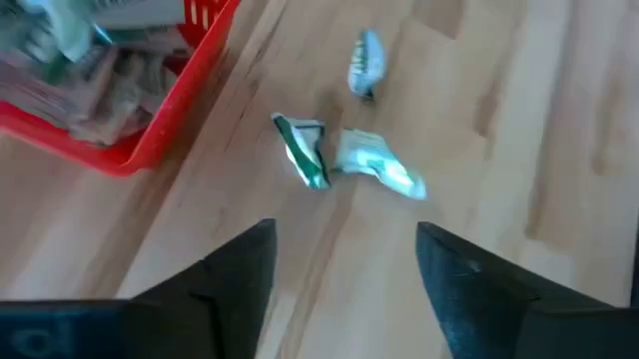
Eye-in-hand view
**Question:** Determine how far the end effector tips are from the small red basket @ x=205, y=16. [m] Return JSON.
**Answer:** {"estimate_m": 0.152}

